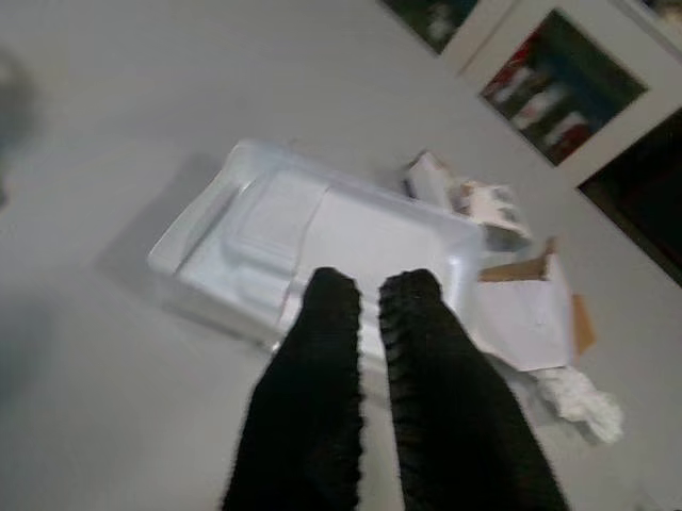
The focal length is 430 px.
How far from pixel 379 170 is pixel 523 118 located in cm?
79.6

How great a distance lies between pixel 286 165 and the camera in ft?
0.82

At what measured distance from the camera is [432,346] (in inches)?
2.78

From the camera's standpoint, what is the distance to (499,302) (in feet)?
0.96

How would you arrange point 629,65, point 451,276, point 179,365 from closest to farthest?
point 179,365 → point 451,276 → point 629,65

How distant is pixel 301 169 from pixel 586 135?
88.4 centimetres

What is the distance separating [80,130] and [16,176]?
45 mm

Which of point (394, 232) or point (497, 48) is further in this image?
point (497, 48)

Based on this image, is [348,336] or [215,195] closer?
[348,336]

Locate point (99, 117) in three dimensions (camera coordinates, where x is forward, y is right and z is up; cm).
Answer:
(23.9, -13.3, 7.3)

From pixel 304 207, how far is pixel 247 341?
3.20 inches

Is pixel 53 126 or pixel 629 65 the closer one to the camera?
pixel 53 126

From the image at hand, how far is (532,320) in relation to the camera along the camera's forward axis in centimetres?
29.2

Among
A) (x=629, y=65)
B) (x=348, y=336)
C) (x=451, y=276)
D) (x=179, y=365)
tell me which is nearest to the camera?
(x=348, y=336)

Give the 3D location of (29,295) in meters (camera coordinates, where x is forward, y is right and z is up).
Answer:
(0.170, -0.122, -0.019)

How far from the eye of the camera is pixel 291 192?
244mm

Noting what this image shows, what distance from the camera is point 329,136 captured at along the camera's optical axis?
1.085 feet

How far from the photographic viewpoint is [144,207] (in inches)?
8.53

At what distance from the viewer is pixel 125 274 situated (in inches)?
7.54

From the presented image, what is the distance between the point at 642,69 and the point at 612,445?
807 mm

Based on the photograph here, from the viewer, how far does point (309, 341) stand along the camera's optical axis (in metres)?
0.07

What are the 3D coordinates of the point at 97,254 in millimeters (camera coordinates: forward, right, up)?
(191, -107, -3)

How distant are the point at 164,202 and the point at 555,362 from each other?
0.865 feet
